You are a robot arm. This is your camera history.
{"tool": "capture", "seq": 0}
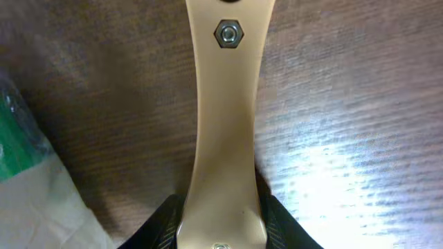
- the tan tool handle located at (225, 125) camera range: 0.081 metres.
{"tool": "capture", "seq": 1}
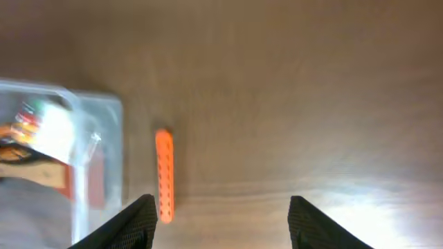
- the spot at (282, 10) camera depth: 0.267 metres.
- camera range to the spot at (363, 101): 0.267 metres.
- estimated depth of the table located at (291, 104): 0.279 metres.
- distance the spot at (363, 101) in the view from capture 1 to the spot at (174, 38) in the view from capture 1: 0.247 metres.
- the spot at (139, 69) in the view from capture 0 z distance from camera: 0.081 metres.
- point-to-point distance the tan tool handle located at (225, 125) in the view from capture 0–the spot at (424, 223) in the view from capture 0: 0.099 metres.
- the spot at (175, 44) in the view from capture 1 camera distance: 0.289 metres.
